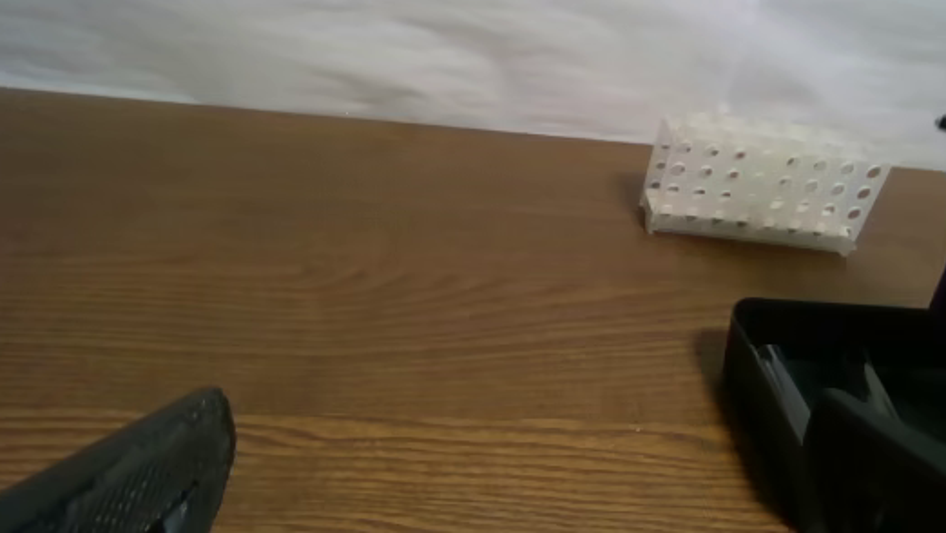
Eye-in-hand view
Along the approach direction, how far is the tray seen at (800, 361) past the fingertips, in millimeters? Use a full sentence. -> Projected onto the approach axis, the distance from the fingertips to the tray seen at (800, 361) comes to 222mm.
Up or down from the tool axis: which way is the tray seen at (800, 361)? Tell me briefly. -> Go down.
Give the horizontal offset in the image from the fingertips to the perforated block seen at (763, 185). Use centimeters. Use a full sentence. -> With respect to the gripper tips, the lateral displacement of the perforated block seen at (763, 185) is 19.2cm to the right.
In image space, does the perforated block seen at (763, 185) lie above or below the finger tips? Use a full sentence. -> In the 2D image, the perforated block seen at (763, 185) is above the finger tips.
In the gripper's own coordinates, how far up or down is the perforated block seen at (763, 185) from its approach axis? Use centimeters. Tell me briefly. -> You'd move 12.1cm down.
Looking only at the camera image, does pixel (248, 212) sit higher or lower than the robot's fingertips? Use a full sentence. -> In the camera image, pixel (248, 212) appears higher than the robot's fingertips.
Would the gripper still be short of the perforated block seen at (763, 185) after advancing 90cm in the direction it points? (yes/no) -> no
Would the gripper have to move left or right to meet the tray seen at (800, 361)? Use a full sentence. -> Aligning the TCP with the tray seen at (800, 361) requires a shift to the right.
